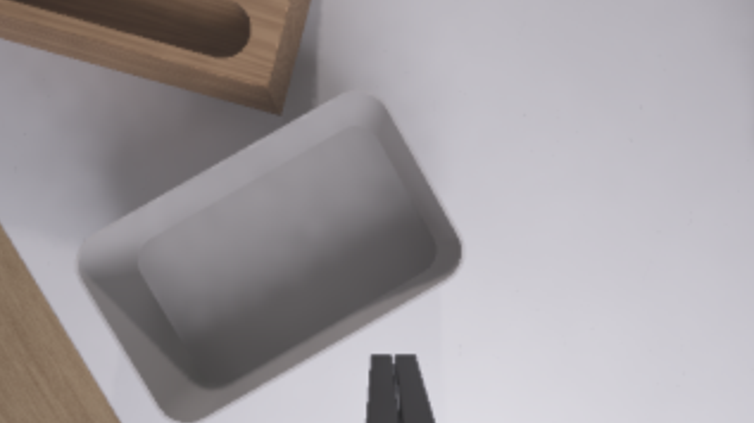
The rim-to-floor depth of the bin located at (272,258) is 6.2 centimetres.
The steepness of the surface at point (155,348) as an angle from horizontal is 90°.
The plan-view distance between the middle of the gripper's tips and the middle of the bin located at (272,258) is 5.9 centimetres.
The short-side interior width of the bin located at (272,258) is 10.0 centimetres.
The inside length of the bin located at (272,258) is 16.4 centimetres.
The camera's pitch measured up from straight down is 6°.
